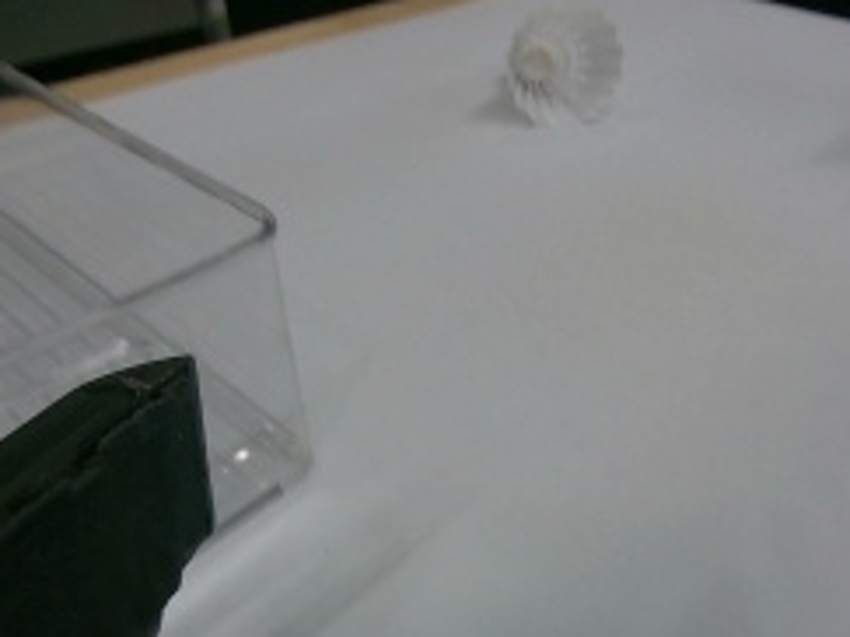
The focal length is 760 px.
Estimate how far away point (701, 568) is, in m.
0.197
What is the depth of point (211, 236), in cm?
19.3
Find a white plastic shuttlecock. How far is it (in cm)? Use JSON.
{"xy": [564, 47], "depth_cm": 40.5}
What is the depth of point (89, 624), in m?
0.067
